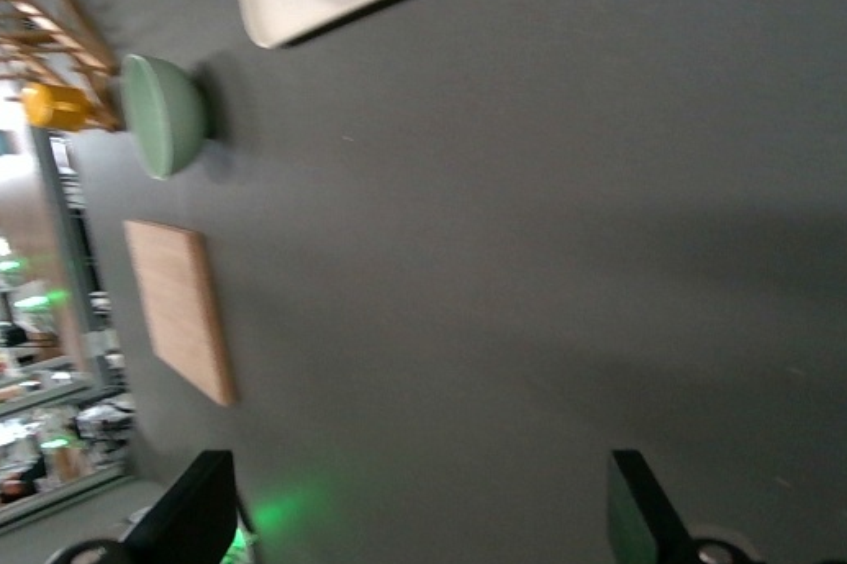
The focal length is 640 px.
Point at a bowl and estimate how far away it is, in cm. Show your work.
Pixel: (163, 105)
Opposite edges: (156, 58), (175, 173)
Span in the image = sqrt((175 - 156)^2 + (173 - 58)^2) = 117 px
True span ≈ 11.9 cm
Depth = focal length * true span / span in the image = 640 * 11.9 / 117 = 65.1 cm
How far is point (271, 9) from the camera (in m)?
0.517
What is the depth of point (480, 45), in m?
0.352
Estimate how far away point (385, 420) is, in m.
0.531
